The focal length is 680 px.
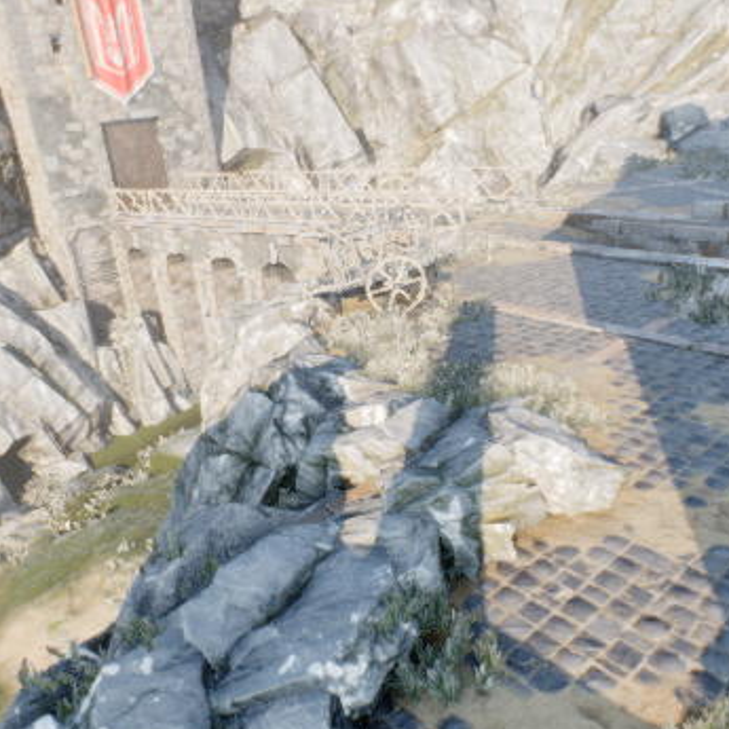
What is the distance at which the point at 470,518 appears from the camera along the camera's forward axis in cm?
648

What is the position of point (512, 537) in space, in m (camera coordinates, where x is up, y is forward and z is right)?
(-1.63, 6.58, 1.39)

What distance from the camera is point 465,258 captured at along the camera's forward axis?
1627cm

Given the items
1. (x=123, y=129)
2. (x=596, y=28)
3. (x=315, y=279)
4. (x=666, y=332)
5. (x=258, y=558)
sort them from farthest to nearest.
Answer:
(x=596, y=28), (x=123, y=129), (x=315, y=279), (x=666, y=332), (x=258, y=558)

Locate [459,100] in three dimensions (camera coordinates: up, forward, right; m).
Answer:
(14.24, 35.94, 5.05)

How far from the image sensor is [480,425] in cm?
803

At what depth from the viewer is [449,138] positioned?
35.8m

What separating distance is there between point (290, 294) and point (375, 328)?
206 cm

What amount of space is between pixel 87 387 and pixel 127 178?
32.9 feet

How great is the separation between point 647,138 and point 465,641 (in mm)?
31021

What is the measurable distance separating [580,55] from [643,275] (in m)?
26.7

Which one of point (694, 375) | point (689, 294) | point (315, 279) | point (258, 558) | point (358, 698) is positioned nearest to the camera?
point (358, 698)

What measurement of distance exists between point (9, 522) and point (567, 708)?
21.4 meters

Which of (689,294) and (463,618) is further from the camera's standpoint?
(689,294)

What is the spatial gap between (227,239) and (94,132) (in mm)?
9076

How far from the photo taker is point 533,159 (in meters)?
35.4

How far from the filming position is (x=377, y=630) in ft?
17.4

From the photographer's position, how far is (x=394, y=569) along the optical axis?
6077mm

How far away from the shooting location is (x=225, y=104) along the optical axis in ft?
113

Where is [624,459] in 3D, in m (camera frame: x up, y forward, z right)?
(-1.05, 7.78, 2.90)

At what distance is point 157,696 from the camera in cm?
489

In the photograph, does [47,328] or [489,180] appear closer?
[47,328]

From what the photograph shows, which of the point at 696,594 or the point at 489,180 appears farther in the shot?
the point at 489,180
